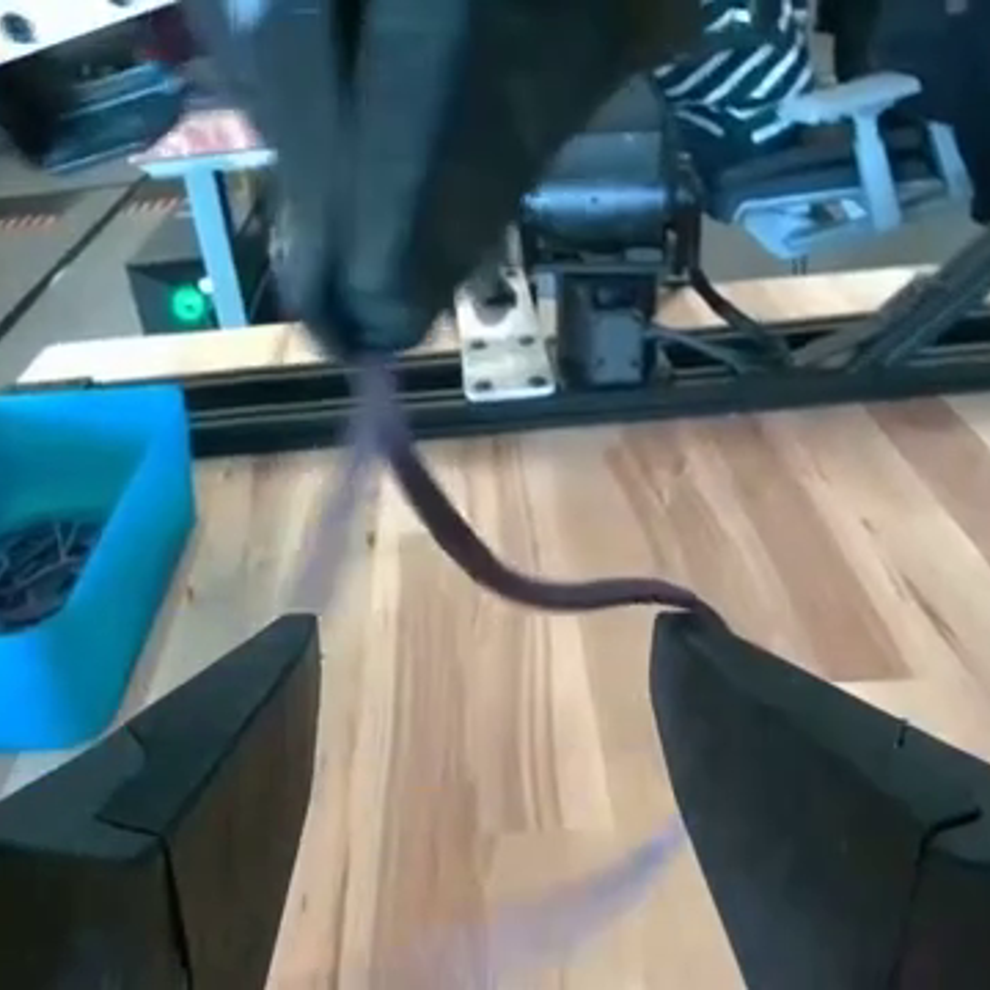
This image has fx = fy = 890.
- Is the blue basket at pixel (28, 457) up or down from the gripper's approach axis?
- down
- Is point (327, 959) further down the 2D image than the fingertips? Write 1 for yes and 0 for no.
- 1
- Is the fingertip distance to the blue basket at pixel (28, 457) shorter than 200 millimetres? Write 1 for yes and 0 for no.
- 0
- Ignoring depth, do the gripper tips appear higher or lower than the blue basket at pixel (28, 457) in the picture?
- lower
